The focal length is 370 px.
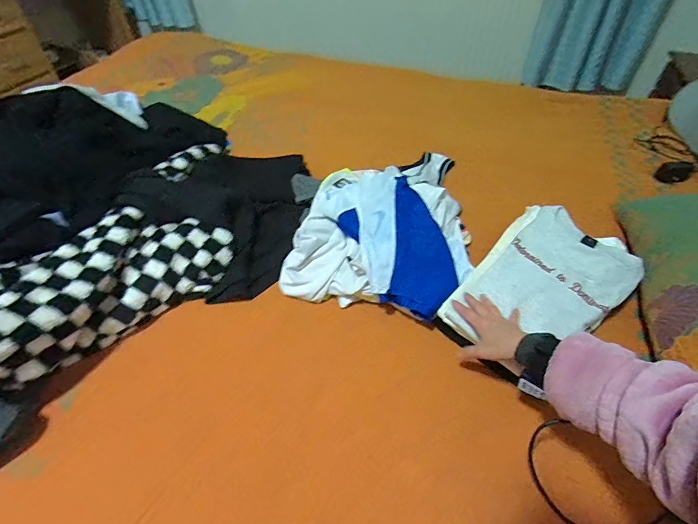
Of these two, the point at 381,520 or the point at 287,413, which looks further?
the point at 287,413

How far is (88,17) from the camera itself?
2171 mm

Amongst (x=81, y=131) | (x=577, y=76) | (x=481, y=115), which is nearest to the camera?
(x=81, y=131)

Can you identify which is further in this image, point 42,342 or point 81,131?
point 81,131

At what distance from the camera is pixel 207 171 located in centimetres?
82.4

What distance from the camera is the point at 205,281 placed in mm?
708

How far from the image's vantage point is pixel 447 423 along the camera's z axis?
57.6 centimetres

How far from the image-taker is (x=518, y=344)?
51.4 cm

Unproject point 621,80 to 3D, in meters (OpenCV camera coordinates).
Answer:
(1.331, -0.883, 1.764)

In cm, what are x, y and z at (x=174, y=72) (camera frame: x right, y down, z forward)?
(-60.9, -66.1, 134.1)

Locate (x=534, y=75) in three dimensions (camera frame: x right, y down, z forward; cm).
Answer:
(95.3, -95.5, 187.0)

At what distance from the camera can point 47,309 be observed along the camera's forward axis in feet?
1.801

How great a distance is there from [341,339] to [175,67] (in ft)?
4.004

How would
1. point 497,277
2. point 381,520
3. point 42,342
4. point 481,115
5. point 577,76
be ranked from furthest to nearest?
point 577,76 > point 481,115 > point 497,277 > point 42,342 > point 381,520

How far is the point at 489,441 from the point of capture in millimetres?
549

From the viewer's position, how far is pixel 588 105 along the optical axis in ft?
4.070

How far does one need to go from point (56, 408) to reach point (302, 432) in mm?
373

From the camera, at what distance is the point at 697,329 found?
541mm

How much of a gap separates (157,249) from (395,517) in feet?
1.887

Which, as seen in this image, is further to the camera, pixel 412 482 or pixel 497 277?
pixel 497 277

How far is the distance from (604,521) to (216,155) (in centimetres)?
96.6

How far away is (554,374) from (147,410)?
593 millimetres

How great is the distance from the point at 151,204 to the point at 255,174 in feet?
0.793
